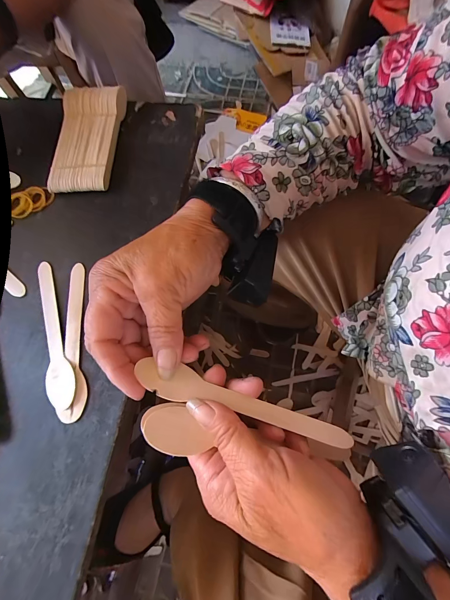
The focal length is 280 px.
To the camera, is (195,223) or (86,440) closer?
(195,223)

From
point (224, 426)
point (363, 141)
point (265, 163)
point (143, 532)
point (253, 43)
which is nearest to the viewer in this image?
point (224, 426)

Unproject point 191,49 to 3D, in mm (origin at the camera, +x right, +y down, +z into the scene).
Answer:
(-134, -1007, 1140)

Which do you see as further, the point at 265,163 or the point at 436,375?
the point at 265,163

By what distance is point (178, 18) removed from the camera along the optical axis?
110.4cm

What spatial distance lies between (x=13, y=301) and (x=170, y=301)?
217mm

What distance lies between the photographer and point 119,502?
0.42 meters

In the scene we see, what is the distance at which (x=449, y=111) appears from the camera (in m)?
0.19

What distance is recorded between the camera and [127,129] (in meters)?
0.38

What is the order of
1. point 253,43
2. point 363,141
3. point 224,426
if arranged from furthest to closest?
point 253,43 → point 363,141 → point 224,426

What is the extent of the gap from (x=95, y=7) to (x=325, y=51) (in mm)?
933

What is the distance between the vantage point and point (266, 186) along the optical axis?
0.22 m

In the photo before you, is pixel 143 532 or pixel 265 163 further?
pixel 143 532

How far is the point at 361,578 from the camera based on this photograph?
13.7 centimetres

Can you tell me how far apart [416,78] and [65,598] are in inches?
17.49

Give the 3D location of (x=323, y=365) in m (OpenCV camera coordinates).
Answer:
(0.230, 0.153, 0.662)

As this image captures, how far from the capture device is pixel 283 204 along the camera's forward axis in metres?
0.23

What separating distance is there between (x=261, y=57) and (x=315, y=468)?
1.18 metres

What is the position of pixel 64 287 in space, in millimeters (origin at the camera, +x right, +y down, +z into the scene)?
(-168, -13, 296)

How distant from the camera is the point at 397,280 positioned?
0.727 feet

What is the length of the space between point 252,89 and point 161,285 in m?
1.15

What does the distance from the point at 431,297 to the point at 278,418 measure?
128mm

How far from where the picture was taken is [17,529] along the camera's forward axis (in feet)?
0.73
